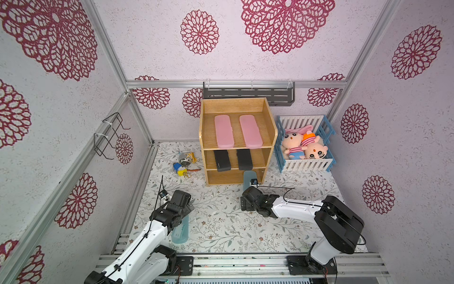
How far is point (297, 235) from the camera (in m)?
0.839
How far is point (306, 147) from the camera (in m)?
1.031
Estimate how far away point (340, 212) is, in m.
0.476
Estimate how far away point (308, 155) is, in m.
1.024
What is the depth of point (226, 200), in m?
0.957
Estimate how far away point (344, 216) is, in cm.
49.9
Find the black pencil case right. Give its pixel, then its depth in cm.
(245, 154), 92.5 cm
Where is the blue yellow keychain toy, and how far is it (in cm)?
(181, 171), 103.4 cm
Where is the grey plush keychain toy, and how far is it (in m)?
(184, 161), 1.052 m
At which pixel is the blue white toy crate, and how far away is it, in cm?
(323, 128), 115.4 cm
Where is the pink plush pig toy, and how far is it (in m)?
(292, 139), 1.030 m
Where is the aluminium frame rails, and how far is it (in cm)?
(349, 265), 77.1 cm
